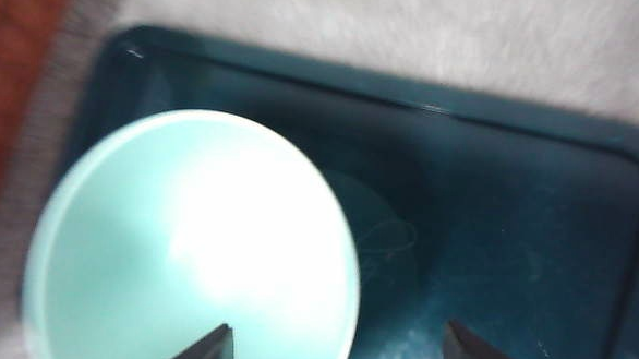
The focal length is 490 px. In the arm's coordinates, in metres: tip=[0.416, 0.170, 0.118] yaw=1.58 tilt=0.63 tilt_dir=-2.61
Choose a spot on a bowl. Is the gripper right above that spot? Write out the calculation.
Bowl: pixel (190, 288)
Going straight down, the gripper lands at: (403, 325)
Offset right in the picture ≈ -0.092 m
Offset up in the picture ≈ 0.015 m
Picture right, in the arm's axes = (cos(yaw), sin(yaw)) = (cos(1.58), sin(1.58)) = (-0.009, 1.000)
Picture up, in the arm's axes = (-sin(yaw), cos(yaw)) = (-1.000, -0.009)
Move = offset right · picture right + offset up · picture up = -0.092 · (-0.009, 1.000) + 0.015 · (-1.000, -0.009) = (-0.014, -0.092) m
New position = tip + move = (0.416, 0.170) + (-0.014, -0.092) = (0.402, 0.078) m
Length of the move = √((-0.014)² + (-0.092)²) = 0.093 m
Lined up (within 0.02 m)? 0.093 ≥ 0.02, so no
